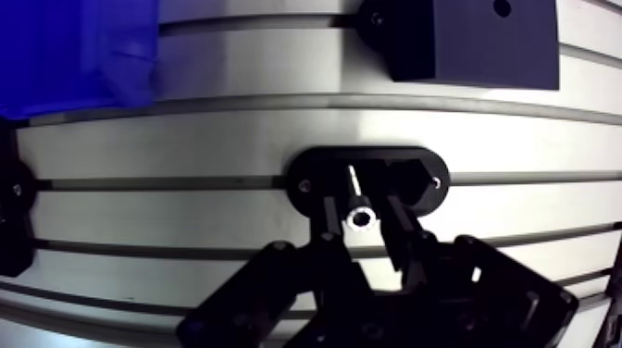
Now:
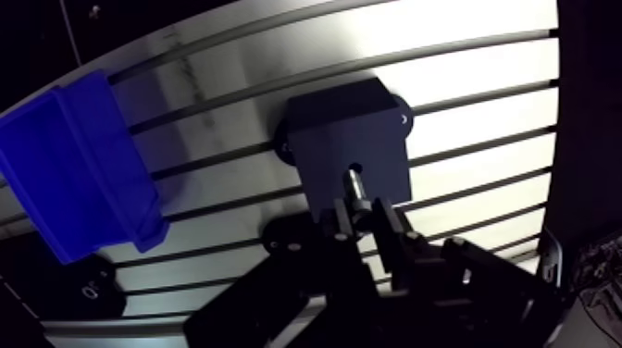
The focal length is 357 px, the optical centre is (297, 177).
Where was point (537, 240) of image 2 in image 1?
[606, 279]
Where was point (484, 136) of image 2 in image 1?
[582, 103]
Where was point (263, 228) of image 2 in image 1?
[291, 160]
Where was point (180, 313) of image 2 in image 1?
[107, 304]
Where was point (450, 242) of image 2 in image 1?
on the gripper
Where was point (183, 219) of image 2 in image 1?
[178, 114]
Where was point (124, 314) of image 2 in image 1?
[21, 280]
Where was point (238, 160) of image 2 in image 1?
[297, 32]
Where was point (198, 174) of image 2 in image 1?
[230, 39]
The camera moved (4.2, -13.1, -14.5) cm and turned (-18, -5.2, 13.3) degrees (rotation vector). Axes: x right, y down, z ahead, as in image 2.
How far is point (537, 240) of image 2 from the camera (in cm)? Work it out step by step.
In image 1: (606, 279)
Lens distortion: too large to triangulate
Depth ≈ 37.3 cm
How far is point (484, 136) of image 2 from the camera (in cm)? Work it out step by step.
In image 1: (582, 103)
Lens distortion: too large to triangulate
Depth ≈ 29.9 cm
